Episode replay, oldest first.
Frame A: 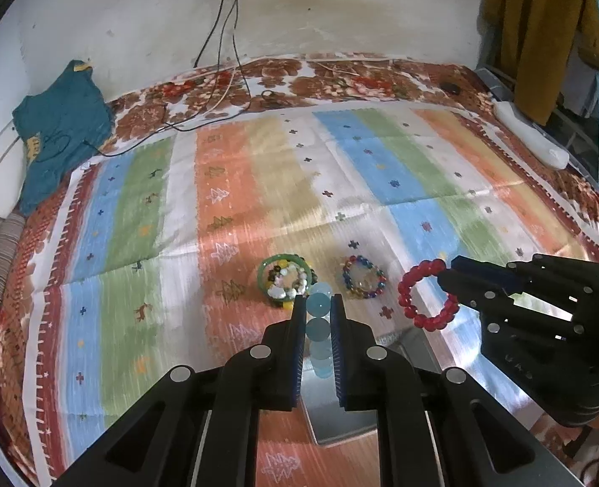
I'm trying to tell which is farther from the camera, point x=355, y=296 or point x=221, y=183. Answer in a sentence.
Of point x=355, y=296 and point x=221, y=183, the camera is farther from point x=221, y=183.
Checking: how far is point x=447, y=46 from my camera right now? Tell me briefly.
The depth of point x=447, y=46 is 31.8 inches.
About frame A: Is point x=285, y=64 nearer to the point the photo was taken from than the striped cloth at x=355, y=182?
nope
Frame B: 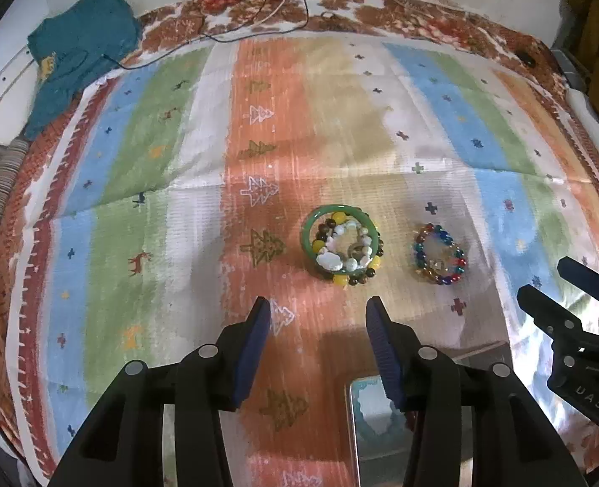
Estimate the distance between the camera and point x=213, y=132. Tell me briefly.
In camera coordinates, point x=213, y=132 has a depth of 12.3 inches.
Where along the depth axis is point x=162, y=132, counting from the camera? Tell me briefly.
Point x=162, y=132 lies at roughly 12.4 inches from the camera.
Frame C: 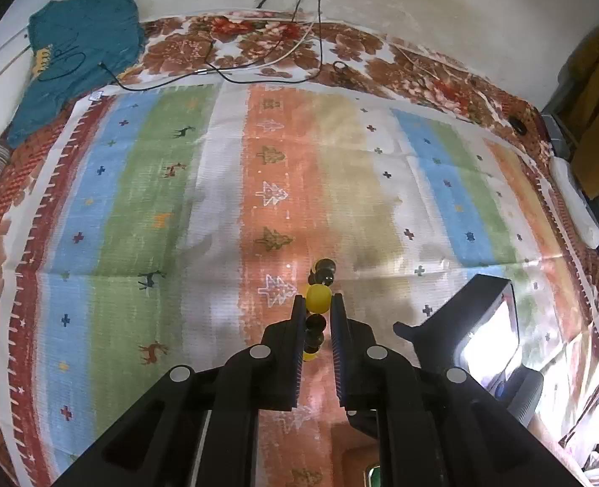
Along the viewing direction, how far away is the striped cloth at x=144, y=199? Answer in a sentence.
The range from the camera to the striped cloth at x=144, y=199 is 11.7 inches.
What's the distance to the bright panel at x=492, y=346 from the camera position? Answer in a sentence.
From the viewpoint of this photo, the bright panel at x=492, y=346 is 4.3 inches away.
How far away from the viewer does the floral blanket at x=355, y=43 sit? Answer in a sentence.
From the look of it, the floral blanket at x=355, y=43 is 22.8 inches from the camera.
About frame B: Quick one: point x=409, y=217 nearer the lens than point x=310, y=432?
nope
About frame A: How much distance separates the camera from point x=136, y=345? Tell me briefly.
Point x=136, y=345 appears at a camera distance of 11.1 inches.
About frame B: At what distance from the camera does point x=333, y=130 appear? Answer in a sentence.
From where the picture was taken, point x=333, y=130 is about 12.3 inches away.
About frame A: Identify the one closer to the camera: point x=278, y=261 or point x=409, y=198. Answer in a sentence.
Comparing point x=278, y=261 and point x=409, y=198, the smaller distance from the camera belongs to point x=278, y=261.
